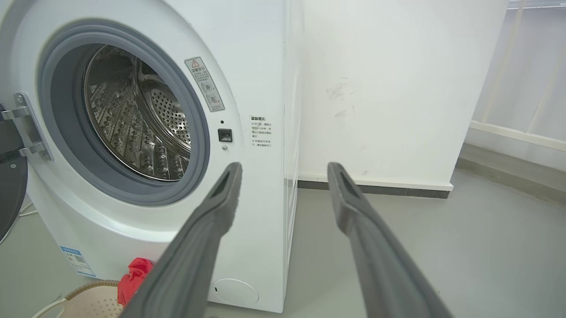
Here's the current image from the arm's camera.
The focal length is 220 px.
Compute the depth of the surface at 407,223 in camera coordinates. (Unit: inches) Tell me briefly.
33.2 inches, roughly.
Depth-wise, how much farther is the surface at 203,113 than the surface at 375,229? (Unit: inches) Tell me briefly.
It's 10.8 inches deeper.
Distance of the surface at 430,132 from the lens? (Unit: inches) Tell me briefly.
Around 33.7 inches.
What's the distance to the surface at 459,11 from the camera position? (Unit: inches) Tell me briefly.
I'd say 26.8 inches.
